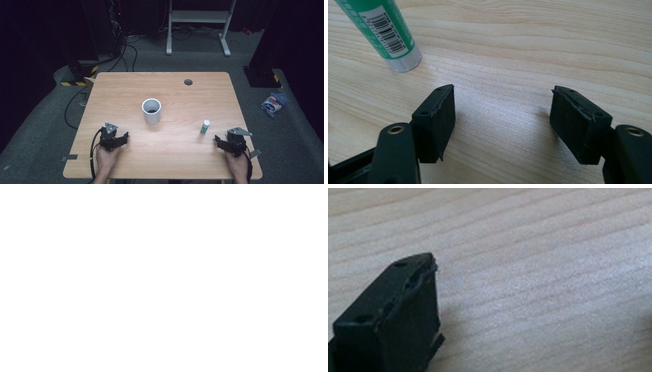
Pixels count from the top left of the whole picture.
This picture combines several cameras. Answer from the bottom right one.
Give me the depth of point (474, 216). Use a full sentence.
The distance between the camera and point (474, 216) comes out to 6.5 inches.
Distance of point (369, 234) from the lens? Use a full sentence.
The scene depth at point (369, 234) is 6.2 inches.
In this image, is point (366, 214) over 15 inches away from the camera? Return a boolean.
false
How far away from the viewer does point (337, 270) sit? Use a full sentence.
The scene depth at point (337, 270) is 6.0 inches.
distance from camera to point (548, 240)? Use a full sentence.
Point (548, 240) appears at a camera distance of 6.4 inches.
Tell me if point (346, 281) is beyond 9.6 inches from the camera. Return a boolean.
false
